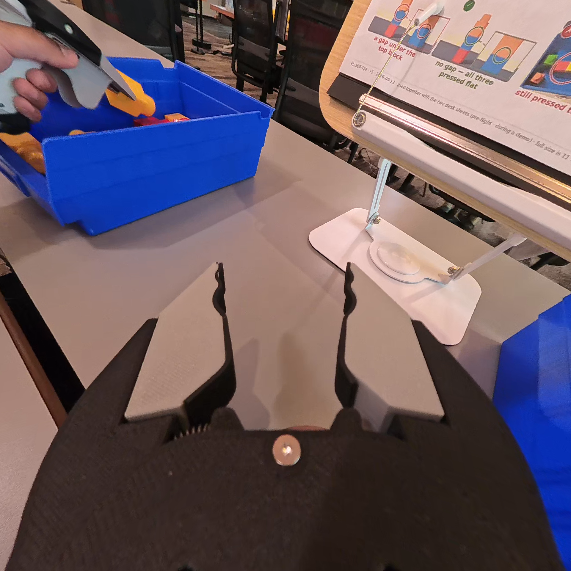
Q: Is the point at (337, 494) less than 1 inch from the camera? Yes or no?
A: No.
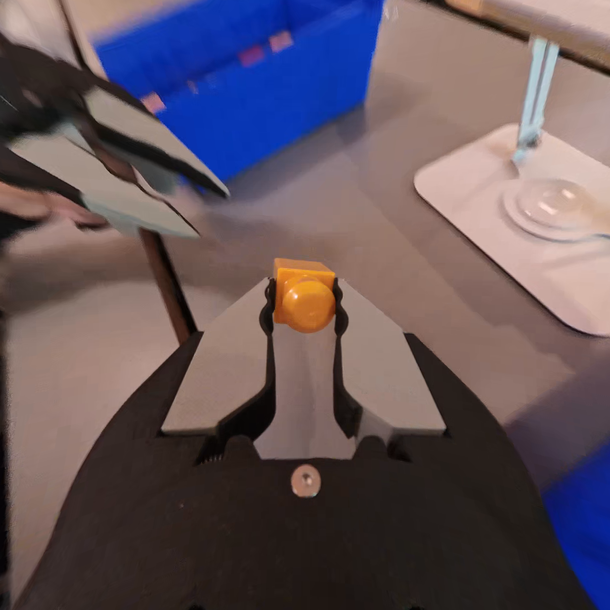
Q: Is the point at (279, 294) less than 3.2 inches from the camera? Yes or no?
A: No.
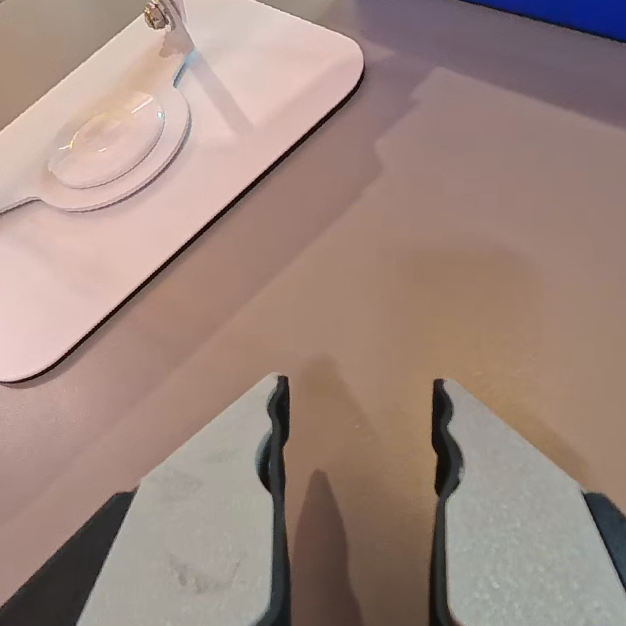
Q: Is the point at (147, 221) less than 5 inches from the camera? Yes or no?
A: No.
